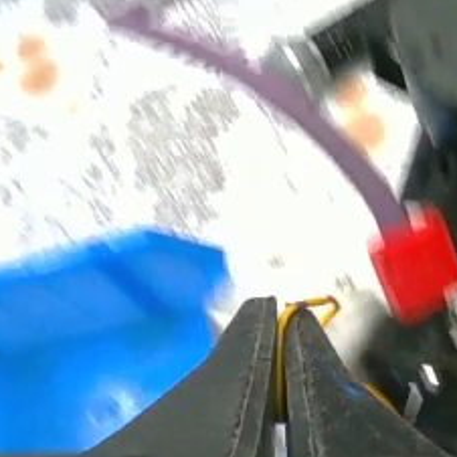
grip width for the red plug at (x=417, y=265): 2.2 centimeters
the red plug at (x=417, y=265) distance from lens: 19.9 centimeters
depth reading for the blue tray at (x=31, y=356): 58.4 centimeters
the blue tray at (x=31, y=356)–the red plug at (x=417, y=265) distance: 45.3 centimeters
